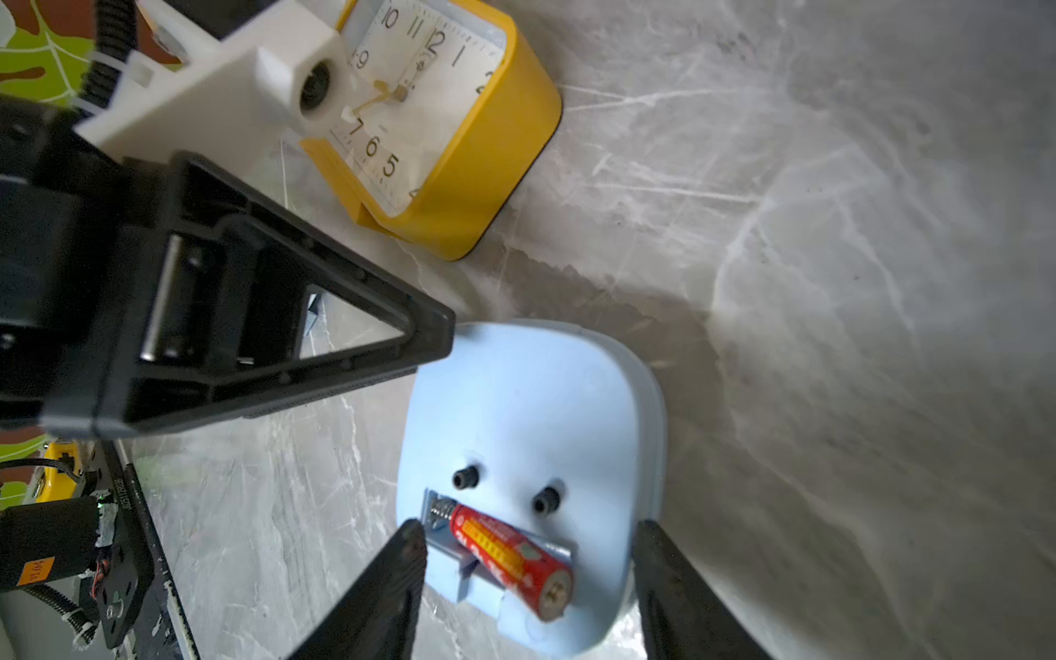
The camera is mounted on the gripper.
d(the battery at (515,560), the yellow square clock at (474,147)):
14.2 centimeters.
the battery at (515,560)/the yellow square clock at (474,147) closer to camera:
The battery.
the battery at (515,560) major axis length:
4.9 centimeters.
